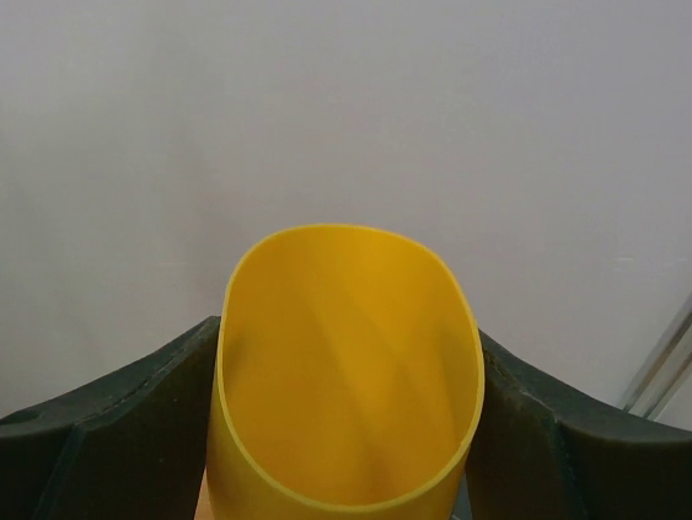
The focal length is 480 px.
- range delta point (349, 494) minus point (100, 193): -7.7 inches
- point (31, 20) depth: 11.2 inches
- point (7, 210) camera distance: 14.3 inches
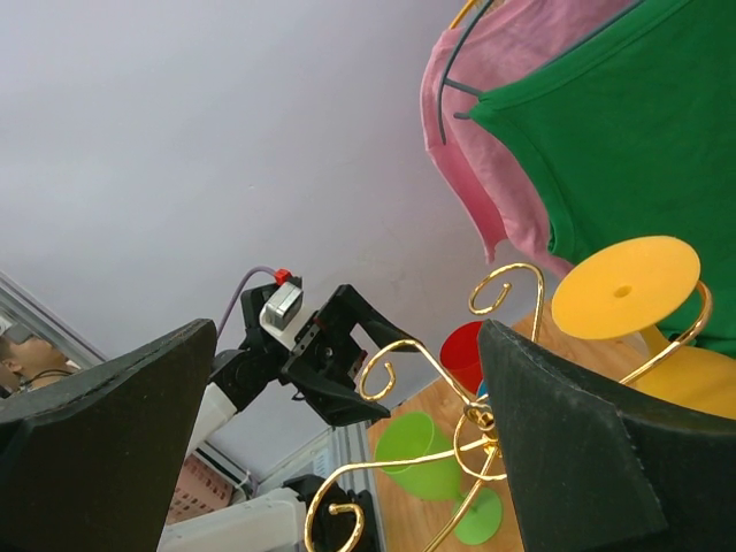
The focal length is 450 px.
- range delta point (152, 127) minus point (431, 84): 5.6 inches
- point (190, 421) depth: 5.2 inches
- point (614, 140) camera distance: 17.6 inches
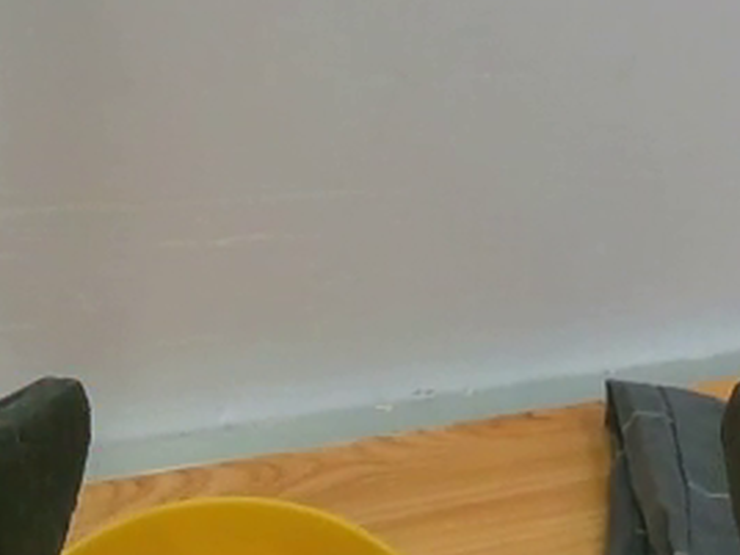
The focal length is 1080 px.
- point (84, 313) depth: 17.3 inches
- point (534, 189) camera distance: 19.0 inches
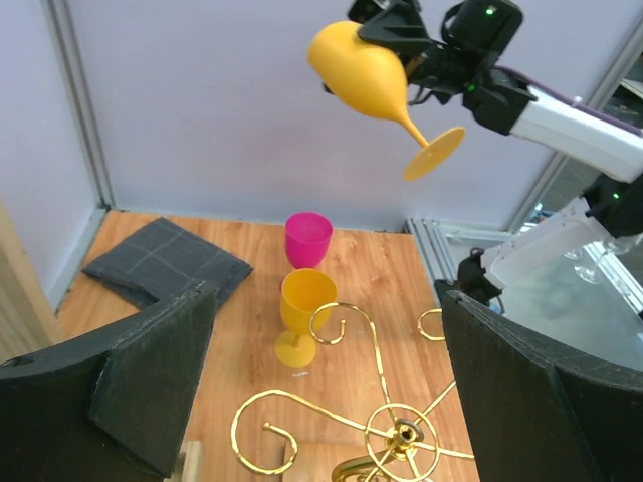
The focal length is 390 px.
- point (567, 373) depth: 2.9 inches
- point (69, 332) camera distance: 25.1 inches
